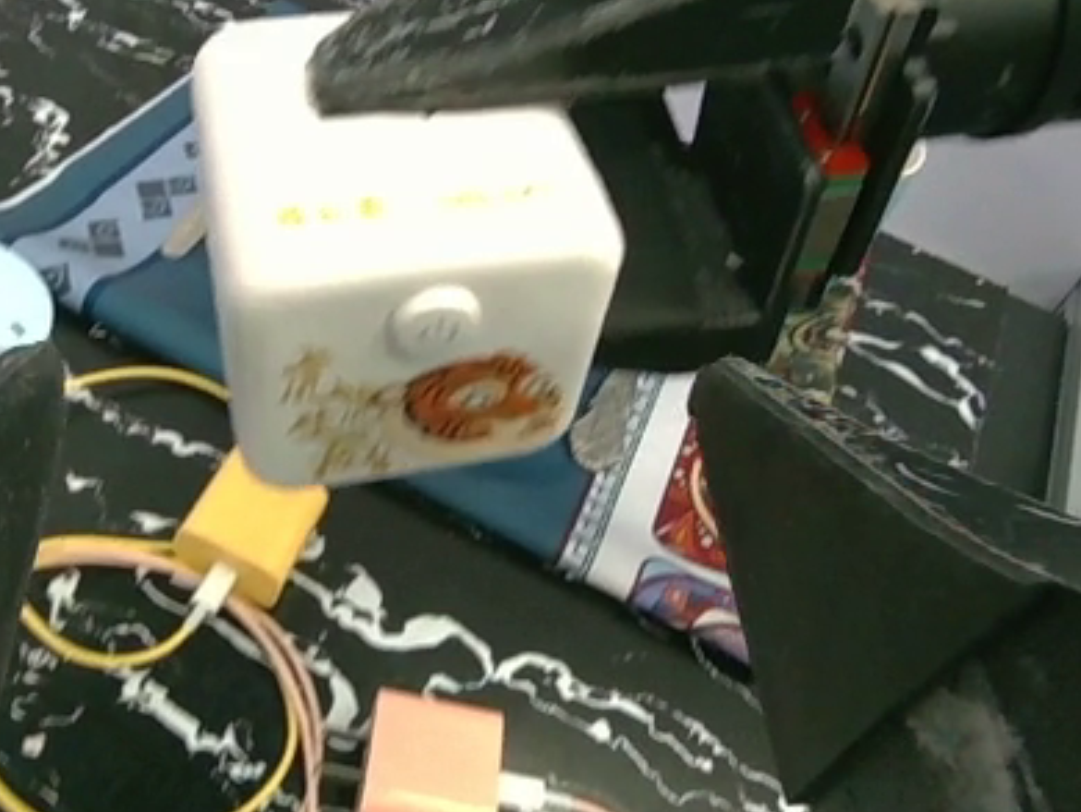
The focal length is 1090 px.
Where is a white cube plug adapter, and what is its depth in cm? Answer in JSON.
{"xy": [414, 267], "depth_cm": 14.3}
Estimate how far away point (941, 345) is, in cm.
57.6
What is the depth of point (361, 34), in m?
0.16
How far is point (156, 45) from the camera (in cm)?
66.2
